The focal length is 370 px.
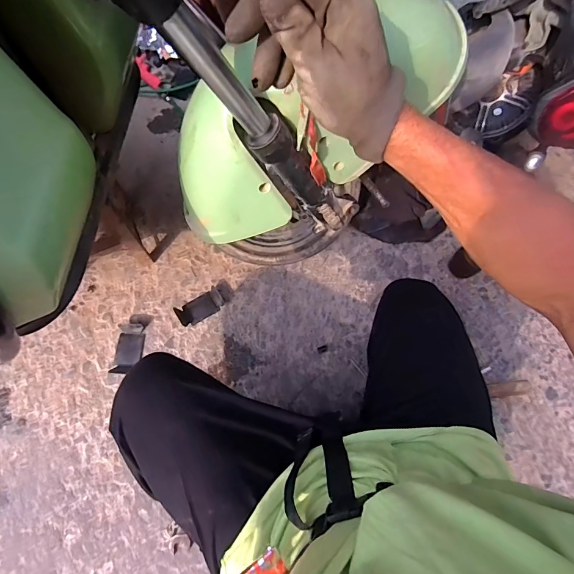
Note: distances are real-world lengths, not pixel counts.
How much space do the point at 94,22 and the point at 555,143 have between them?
2.616ft

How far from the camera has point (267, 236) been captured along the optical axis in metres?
0.883

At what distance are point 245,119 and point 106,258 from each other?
0.733 m

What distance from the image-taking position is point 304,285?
3.069 ft

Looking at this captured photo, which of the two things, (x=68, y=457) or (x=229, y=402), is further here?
(x=68, y=457)

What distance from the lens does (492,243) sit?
0.310 metres

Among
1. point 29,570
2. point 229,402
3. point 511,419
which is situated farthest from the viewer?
point 511,419

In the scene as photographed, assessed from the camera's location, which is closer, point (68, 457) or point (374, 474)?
point (374, 474)

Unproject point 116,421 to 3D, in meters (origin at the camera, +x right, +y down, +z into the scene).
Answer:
(-0.268, 0.211, 0.582)

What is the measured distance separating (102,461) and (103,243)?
470 millimetres

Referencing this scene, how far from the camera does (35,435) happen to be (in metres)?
0.805

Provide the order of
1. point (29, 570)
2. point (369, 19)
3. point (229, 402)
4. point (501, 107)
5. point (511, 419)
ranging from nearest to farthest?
1. point (369, 19)
2. point (229, 402)
3. point (29, 570)
4. point (511, 419)
5. point (501, 107)

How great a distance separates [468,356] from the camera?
2.108 feet

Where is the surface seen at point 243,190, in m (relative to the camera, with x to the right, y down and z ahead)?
(-0.053, -0.117, 0.448)

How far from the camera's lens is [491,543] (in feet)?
0.800

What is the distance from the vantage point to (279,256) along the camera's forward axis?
2.911ft

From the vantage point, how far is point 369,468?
1.527ft

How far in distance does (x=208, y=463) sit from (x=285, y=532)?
0.133 meters

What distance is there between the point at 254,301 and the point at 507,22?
0.828 meters

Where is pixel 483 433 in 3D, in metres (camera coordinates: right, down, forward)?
(0.283, 0.211, 0.533)

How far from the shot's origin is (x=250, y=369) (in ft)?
2.848

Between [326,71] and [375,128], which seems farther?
[375,128]

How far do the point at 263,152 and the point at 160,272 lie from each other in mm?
630
